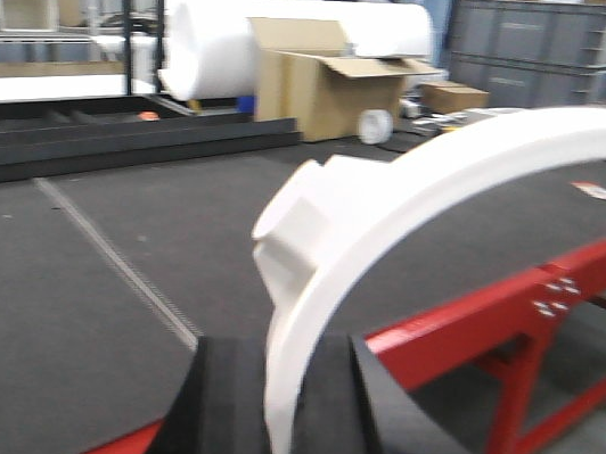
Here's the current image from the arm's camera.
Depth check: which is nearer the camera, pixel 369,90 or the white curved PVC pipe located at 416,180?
The white curved PVC pipe located at 416,180, it seems.
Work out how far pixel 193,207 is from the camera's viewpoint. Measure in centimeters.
The depth is 116.5 cm.
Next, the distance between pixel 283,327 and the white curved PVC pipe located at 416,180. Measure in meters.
0.036 m or so.
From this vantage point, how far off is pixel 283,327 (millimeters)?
Looks like 100 mm.
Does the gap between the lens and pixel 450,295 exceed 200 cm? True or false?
false
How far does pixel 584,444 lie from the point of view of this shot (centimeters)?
Pixel 584,444 sits about 166.7 cm away.
